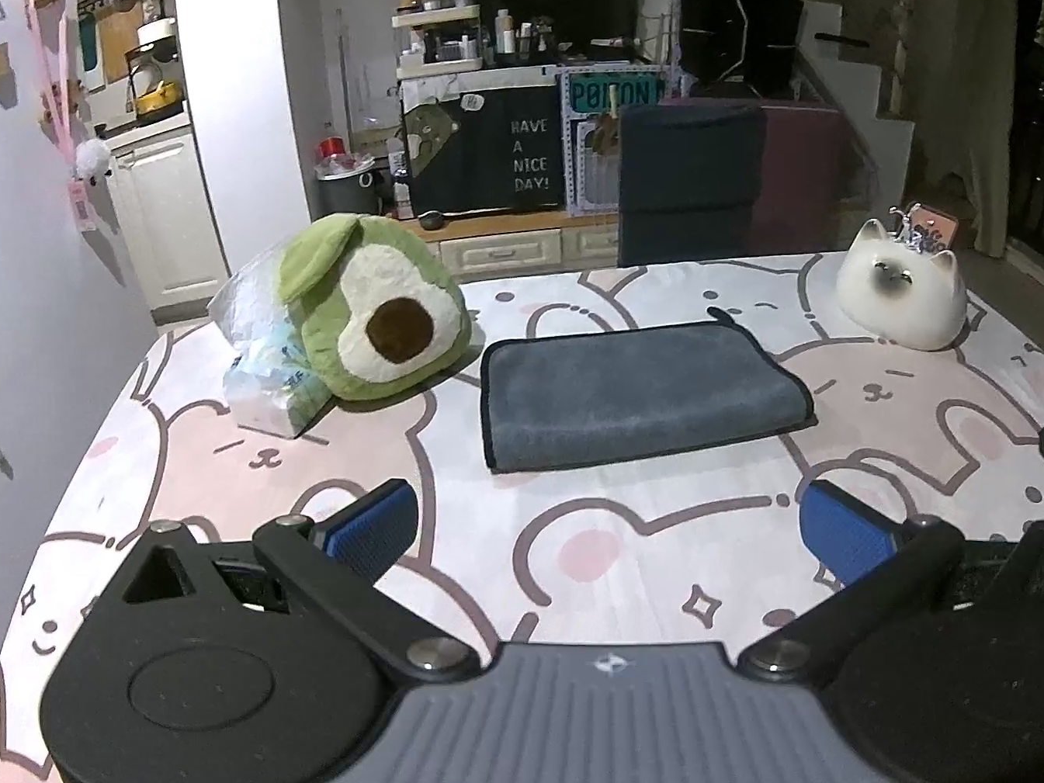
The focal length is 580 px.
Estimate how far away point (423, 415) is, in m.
0.54
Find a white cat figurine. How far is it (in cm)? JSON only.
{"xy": [902, 292], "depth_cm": 61.1}
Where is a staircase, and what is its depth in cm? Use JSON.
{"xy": [866, 55], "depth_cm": 205.8}
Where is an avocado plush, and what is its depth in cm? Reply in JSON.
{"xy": [374, 318], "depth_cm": 52.7}
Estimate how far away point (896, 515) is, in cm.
43.2
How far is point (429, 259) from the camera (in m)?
0.58
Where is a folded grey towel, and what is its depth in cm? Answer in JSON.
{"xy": [637, 396], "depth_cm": 55.0}
